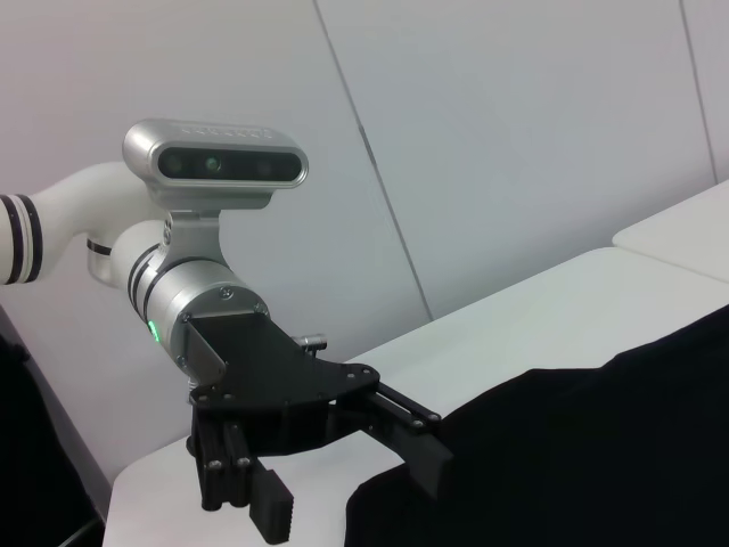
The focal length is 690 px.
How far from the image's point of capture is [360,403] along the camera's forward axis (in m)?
0.326

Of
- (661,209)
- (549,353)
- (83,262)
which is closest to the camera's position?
(549,353)

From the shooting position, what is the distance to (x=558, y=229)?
0.841 meters

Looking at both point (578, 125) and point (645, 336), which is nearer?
point (645, 336)

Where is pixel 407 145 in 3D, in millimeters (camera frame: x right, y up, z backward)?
(40, 147, -775)

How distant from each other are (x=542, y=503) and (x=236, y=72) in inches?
20.14

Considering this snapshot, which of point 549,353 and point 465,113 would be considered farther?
point 465,113

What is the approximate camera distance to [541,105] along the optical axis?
2.583 ft

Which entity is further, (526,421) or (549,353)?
(549,353)

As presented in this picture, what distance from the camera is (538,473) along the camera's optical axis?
0.470 meters

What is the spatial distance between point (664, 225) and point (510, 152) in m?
0.188

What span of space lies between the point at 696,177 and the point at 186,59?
61.0cm

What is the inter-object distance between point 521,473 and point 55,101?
1.836 ft

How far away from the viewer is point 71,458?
800mm

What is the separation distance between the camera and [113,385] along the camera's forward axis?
0.786 m

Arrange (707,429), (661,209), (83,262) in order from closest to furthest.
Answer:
(707,429)
(83,262)
(661,209)

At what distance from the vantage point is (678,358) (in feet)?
1.755

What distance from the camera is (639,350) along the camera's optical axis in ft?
1.844

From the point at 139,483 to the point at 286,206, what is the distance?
1.060 ft

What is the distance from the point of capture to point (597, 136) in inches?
31.95

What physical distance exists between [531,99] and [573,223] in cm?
16.2

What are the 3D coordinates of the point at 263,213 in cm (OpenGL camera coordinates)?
(-12.0, 7.0, -76.7)

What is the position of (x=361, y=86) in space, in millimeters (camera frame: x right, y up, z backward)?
(-10, 205, -745)
